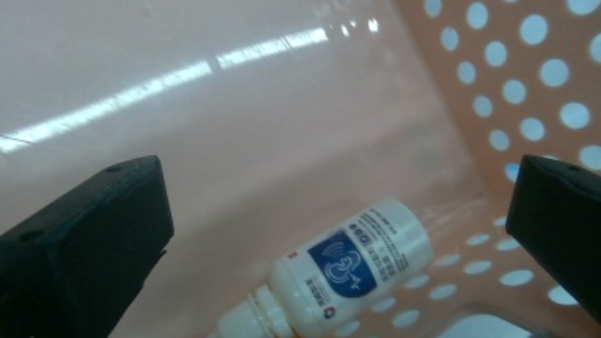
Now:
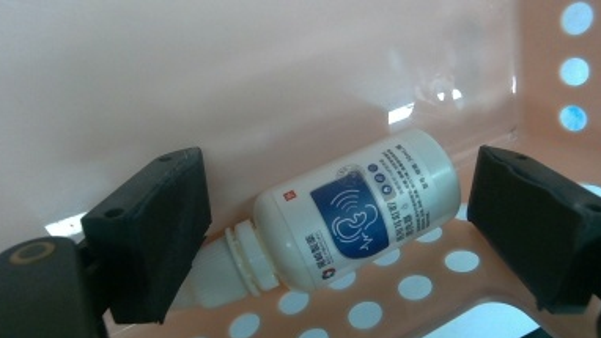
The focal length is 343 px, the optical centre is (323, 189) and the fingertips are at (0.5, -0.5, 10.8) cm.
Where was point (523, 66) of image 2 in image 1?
[468, 147]
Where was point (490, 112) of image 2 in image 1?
[455, 183]
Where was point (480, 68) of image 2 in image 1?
[433, 152]
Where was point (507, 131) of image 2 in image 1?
[477, 197]
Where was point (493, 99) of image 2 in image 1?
[454, 174]
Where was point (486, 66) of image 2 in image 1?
[438, 151]
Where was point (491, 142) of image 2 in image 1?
[466, 206]
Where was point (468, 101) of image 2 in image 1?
[432, 177]
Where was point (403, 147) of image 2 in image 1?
[375, 209]
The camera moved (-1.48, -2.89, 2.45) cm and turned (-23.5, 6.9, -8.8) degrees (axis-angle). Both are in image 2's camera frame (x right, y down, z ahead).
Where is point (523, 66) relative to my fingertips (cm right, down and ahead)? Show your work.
In image 1: (468, 147)
Lens distortion: small
With the camera's turn undone = (468, 147) rotated by (23.5, -6.9, 8.8) degrees = (453, 17)
Parallax in x = 453 − 523 = -70 px
Pixels from centre = 453 − 323 = 130 px
Depth = (focal length × move right − pixels from centre × move ahead) / parallax = (343 × (-1.48) − 130 × 2.45) / (-70) = (-507.64 − 318.5) / (-70) = -826.14 / (-70) = 11.8 cm
Right of the camera = (x − centre x) × depth / focal length = (523 − 323) × 11.8 / 343 = 6.9 cm
Down from the camera = (y − centre y) × depth / focal length = (66 − 189) × 11.8 / 343 = -4.2 cm
From the fingertips = (right, down, depth) − fingertips = (6.9, -4.2, 11.8) − (0.5, -0.5, 10.8) = (6.4, -3.7, 1.0) cm
Between the fingers? no
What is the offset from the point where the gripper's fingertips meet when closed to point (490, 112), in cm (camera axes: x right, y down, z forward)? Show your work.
In image 1: (455, 183)
Lens distortion: small
With the camera's turn undone = (455, 183) rotated by (23.5, -6.9, 8.8) degrees = (428, 56)
Parallax in x = 428 − 490 = -62 px
Pixels from centre = 428 − 323 = 105 px
Depth = (focal length × move right − pixels from centre × move ahead) / parallax = (343 × (-1.48) − 105 × 2.45) / (-62) = (-507.64 − 257.25) / (-62) = -764.89 / (-62) = 12.3 cm
Right of the camera = (x − centre x) × depth / focal length = (490 − 323) × 12.3 / 343 = 6.0 cm
Down from the camera = (y − centre y) × depth / focal length = (112 − 189) × 12.3 / 343 = -2.8 cm
From the fingertips = (right, down, depth) − fingertips = (6.0, -2.8, 12.3) − (0.5, -0.5, 10.8) = (5.5, -2.3, 1.5) cm
Between the fingers? no
